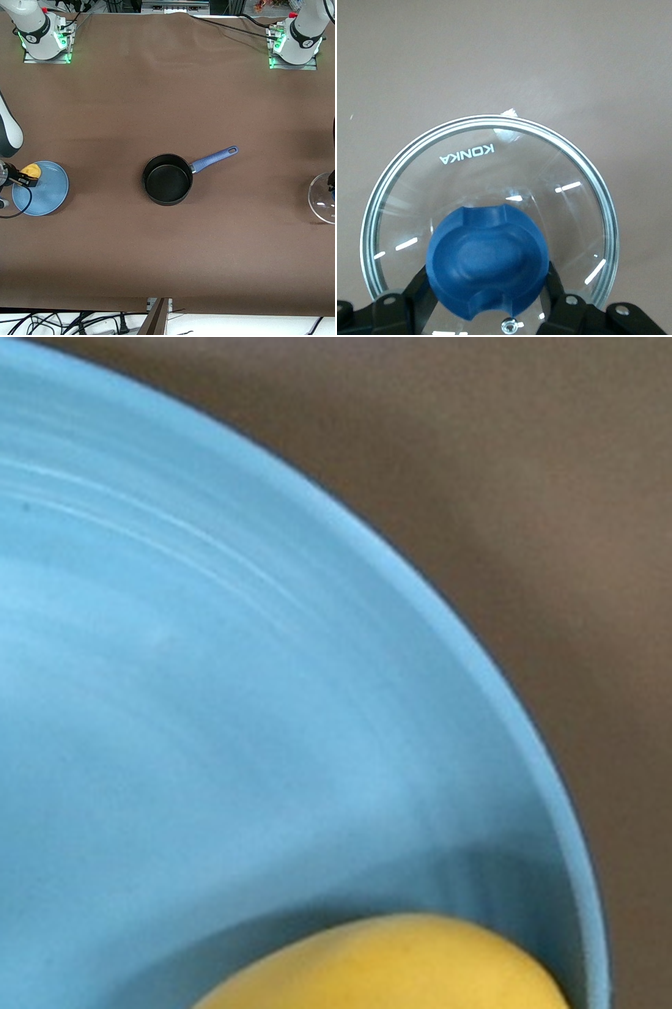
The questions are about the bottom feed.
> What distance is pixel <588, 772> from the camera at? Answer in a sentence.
Pixel <588, 772> appears at a camera distance of 6.5 inches.
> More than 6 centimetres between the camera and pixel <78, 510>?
Yes
